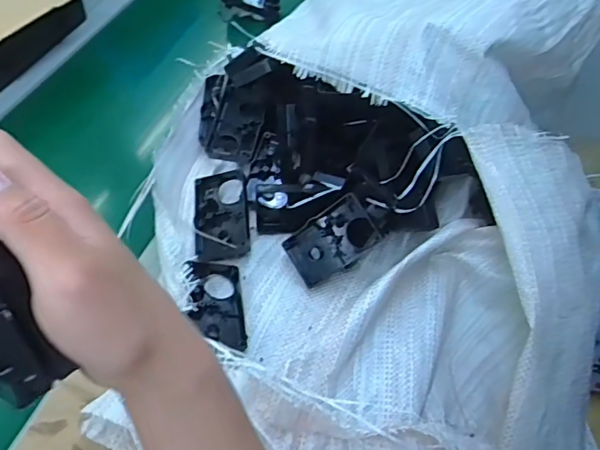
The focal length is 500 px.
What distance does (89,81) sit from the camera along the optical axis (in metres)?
0.908

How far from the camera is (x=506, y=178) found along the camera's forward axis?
506mm

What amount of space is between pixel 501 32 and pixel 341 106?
0.190m

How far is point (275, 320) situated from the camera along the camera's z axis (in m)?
0.531

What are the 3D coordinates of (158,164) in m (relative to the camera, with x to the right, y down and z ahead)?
(-0.168, -0.071, 0.608)

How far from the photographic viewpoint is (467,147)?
0.529 m

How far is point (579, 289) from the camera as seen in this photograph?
0.470 m

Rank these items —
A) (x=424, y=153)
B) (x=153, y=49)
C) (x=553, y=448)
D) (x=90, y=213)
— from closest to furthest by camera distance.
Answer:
(x=90, y=213) < (x=553, y=448) < (x=424, y=153) < (x=153, y=49)

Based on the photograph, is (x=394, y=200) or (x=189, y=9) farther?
(x=189, y=9)

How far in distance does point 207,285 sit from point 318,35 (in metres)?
0.325

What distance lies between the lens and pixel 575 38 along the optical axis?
557 mm

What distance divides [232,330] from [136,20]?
2.294ft

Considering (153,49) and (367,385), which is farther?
(153,49)

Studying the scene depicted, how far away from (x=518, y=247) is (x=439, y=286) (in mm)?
103

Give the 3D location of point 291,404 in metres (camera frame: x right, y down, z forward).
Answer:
(-0.007, 0.150, 0.420)

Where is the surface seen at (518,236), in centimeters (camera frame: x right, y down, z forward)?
(21.1, 1.1, 47.5)

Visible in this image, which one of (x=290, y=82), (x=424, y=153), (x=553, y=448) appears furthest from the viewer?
(x=290, y=82)

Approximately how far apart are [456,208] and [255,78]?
299mm

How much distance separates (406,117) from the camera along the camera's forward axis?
55.6 cm

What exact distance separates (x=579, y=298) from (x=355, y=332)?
21.8 cm

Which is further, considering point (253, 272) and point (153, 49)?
point (153, 49)

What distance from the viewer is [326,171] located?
1.937 feet

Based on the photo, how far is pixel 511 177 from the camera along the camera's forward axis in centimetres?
50.8
